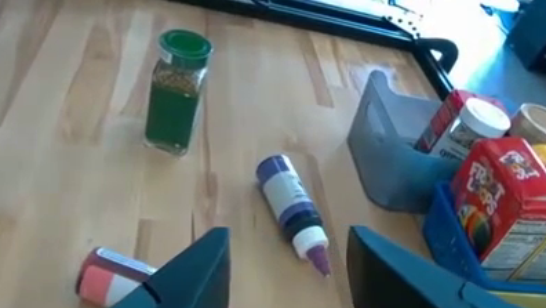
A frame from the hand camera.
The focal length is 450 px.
<question>Ignoring left and right, is the lid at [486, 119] up or down from the green-capped spice jar in the picture?</question>
<answer>Down.</answer>
<question>If the camera stays put, does the green-capped spice jar need to go right or left to end up horizontally centred?</question>
<answer>Right.</answer>
<question>State which way the lid must move sideways for it to be horizontally centred in the photo.</question>
<answer>Left.</answer>
